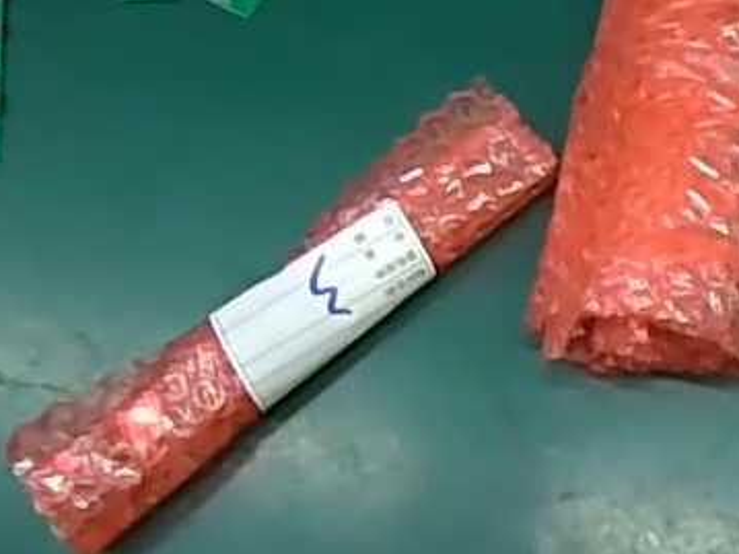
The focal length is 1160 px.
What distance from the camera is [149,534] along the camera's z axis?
392 millimetres

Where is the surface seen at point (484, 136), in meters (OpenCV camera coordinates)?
(0.038, -0.046, 0.383)

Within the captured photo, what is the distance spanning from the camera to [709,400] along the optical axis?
364mm

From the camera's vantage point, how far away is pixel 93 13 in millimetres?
451

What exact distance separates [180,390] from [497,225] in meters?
0.113

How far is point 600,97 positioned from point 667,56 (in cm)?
2.8

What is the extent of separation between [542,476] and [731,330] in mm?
87

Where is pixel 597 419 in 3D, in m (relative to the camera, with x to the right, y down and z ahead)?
(0.074, 0.046, 0.371)

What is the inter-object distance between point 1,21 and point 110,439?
0.175 metres

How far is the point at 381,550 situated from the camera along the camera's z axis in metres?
0.382

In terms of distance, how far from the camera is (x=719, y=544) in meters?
0.349

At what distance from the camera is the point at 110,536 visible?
38.0 cm

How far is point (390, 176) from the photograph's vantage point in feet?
1.267

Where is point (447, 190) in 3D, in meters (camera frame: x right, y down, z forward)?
(0.026, -0.028, 0.381)

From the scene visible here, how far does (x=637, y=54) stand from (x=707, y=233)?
0.217ft

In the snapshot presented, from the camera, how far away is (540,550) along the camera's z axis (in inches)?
14.55

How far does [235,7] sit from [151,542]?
7.59 inches

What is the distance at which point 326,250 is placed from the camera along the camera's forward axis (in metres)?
0.383
